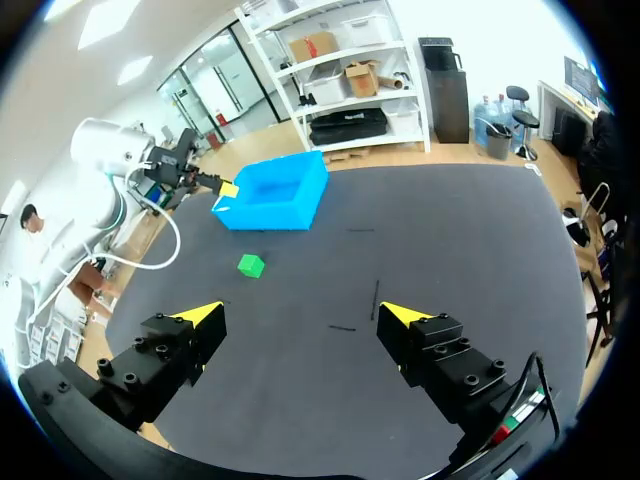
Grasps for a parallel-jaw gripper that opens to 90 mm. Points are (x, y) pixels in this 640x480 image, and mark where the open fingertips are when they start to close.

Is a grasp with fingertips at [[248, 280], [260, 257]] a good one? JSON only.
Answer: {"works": true}

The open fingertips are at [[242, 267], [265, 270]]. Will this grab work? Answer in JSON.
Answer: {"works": true}

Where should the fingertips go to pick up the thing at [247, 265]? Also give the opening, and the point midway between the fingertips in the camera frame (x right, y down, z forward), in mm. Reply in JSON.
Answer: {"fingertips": [[248, 285], [261, 254]], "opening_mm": 65, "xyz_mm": [-96, 64, 365]}

